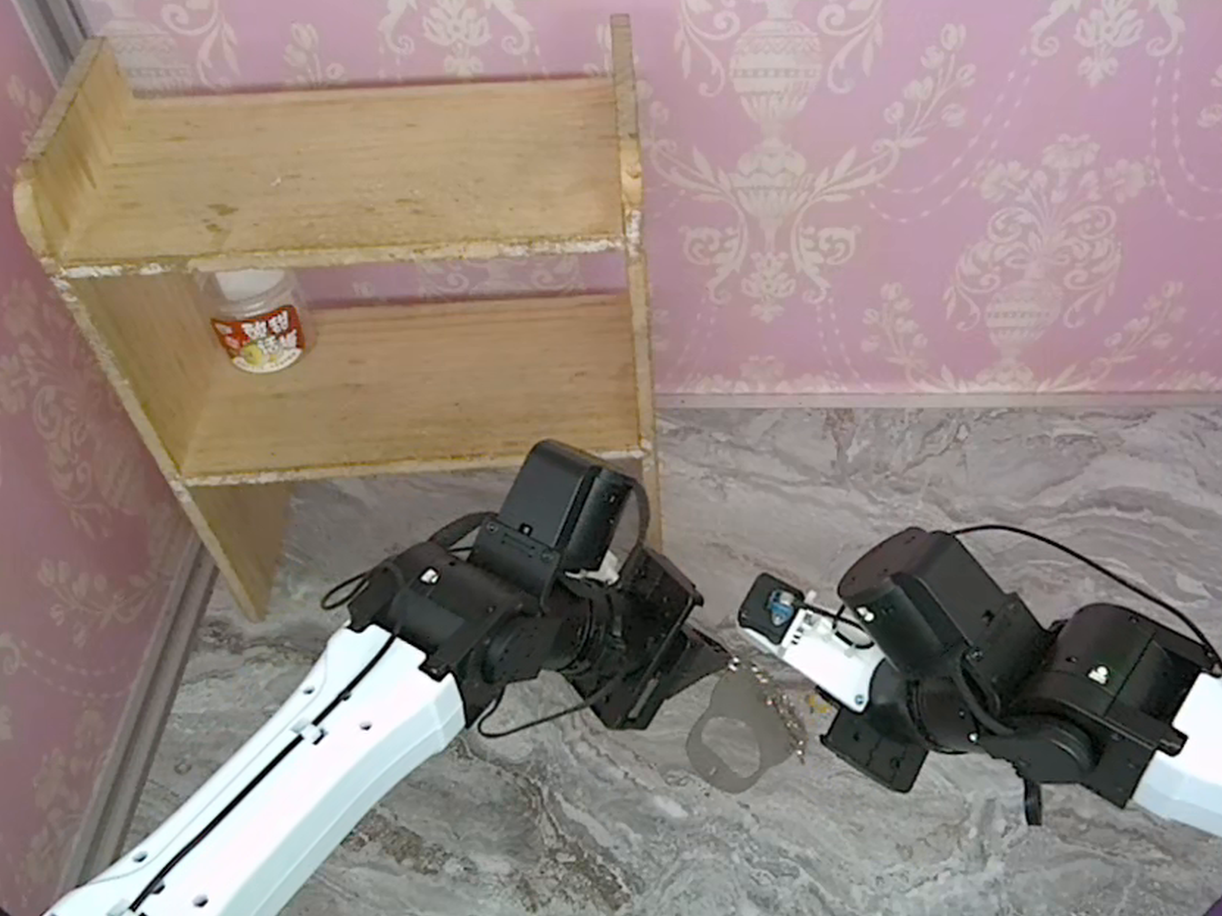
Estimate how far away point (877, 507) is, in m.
1.144
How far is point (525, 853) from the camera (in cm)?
90.2
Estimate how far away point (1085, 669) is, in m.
0.502
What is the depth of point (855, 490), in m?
1.160
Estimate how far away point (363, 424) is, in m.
0.933
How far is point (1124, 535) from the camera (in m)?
1.116
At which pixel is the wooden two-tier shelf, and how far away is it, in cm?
(380, 280), 115.7 cm
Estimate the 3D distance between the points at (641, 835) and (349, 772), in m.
0.474
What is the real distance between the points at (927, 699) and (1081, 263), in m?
0.704
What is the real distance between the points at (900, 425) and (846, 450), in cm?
7.2
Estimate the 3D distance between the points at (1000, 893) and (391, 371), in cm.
67.8
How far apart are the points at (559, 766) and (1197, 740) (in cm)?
59.8
